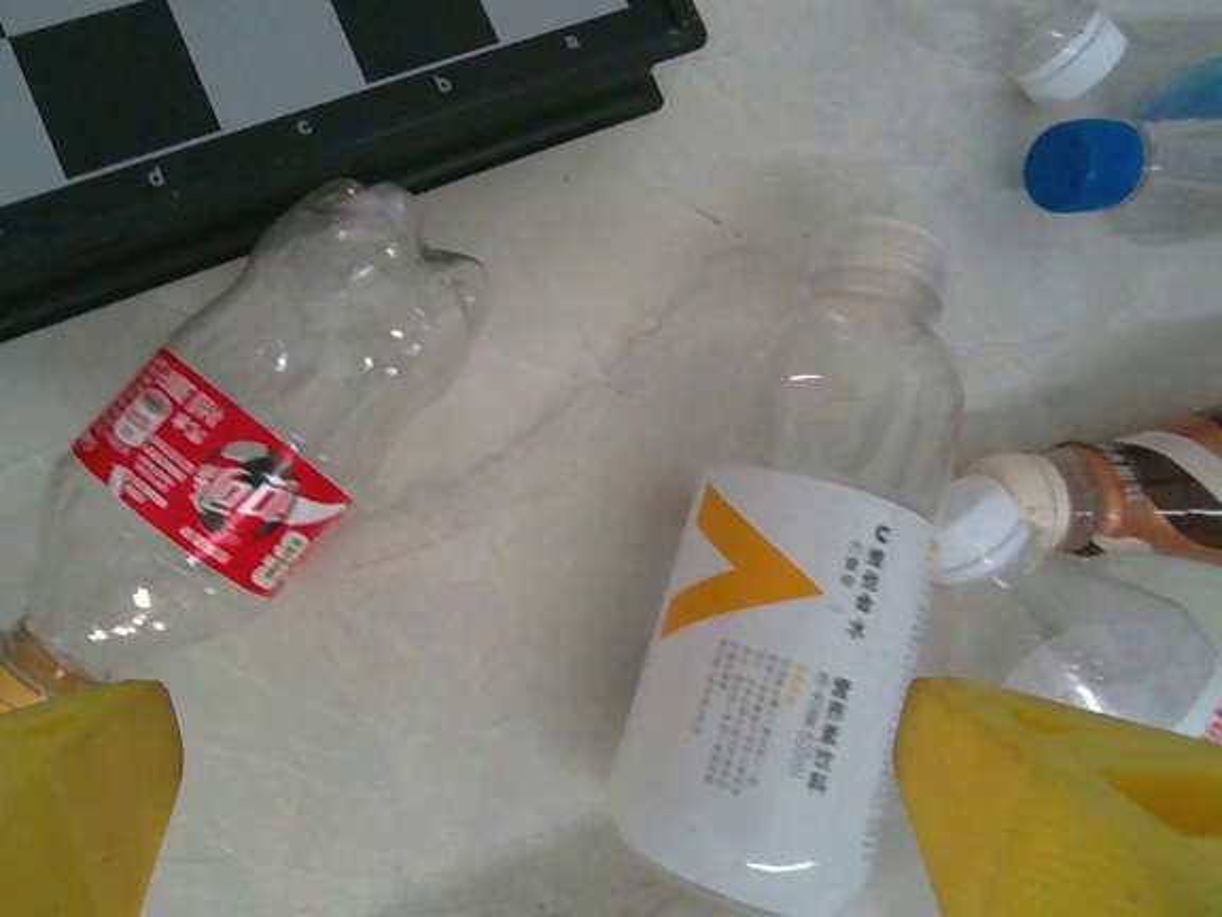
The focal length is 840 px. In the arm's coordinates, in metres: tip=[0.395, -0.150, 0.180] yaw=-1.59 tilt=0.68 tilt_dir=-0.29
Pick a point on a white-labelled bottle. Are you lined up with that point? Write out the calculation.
White-labelled bottle: at (798, 623)
Where the gripper would land if it went straight down: (422, 631)
Offset right in the image ≈ 0.083 m
Offset up in the image ≈ 0.005 m
Image right, in the arm's axes = (cos(yaw), sin(yaw)) = (cos(-1.59), sin(-1.59)) = (-0.019, -1.000)
Image up, in the arm's axes = (-sin(yaw), cos(yaw)) = (1.000, -0.019)
Move = offset right × image right + offset up × image up = 0.083 × (-0.019, -1.000) + 0.005 × (1.000, -0.019) = (0.003, -0.083) m
New position = tip + move = (0.395, -0.150) + (0.003, -0.083) = (0.398, -0.233) m
Length of the move = √(0.003² + (-0.083)²) = 0.083 m
Lined up (within 0.02 m)? 0.083 ≥ 0.02, so no
